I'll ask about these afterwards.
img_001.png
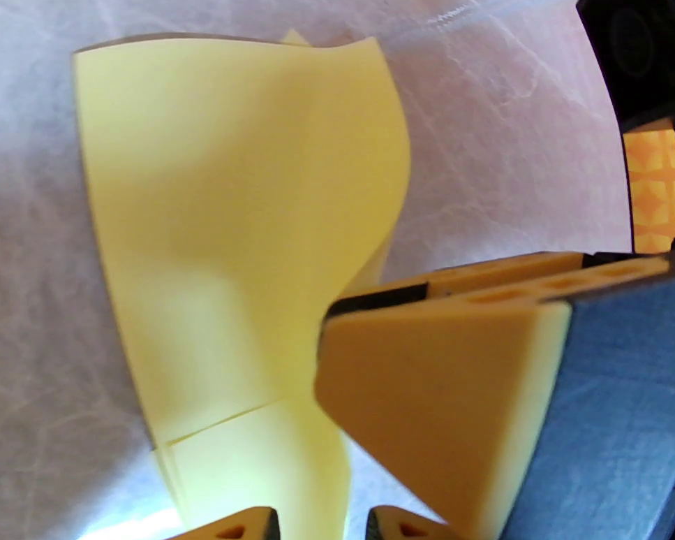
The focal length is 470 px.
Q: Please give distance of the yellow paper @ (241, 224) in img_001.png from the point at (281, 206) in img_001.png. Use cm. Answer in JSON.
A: {"value_cm": 1.4}
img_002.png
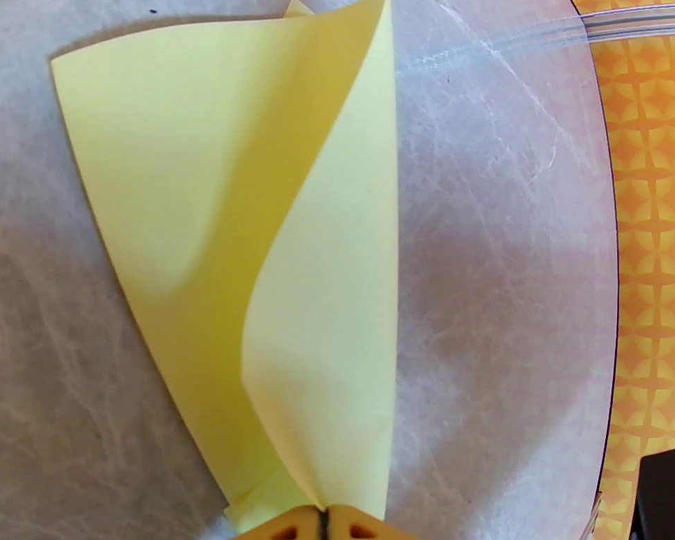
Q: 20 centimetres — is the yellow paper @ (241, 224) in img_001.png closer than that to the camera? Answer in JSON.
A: {"value": true}
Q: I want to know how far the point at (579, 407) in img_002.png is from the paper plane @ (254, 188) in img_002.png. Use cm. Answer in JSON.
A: {"value_cm": 36.8}
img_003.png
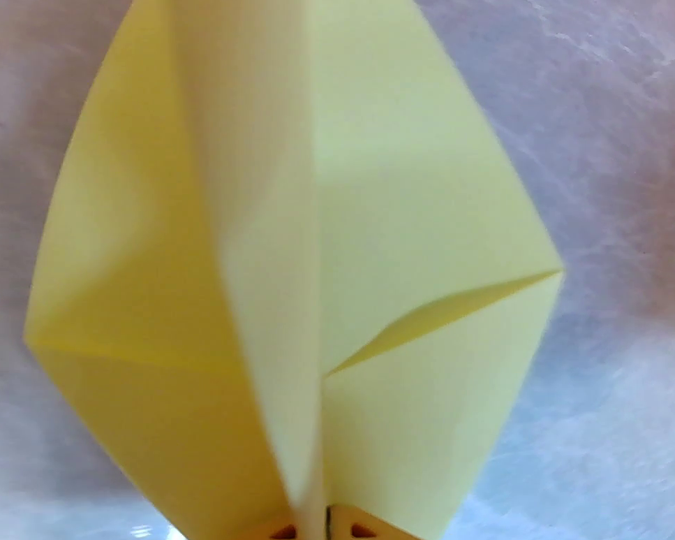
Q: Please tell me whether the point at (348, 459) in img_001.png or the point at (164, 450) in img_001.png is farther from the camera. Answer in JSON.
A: {"value": "point at (348, 459) in img_001.png"}
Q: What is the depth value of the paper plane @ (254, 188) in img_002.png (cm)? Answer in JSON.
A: {"value_cm": 9.3}
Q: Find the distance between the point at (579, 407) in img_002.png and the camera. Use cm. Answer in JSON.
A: {"value_cm": 35.1}
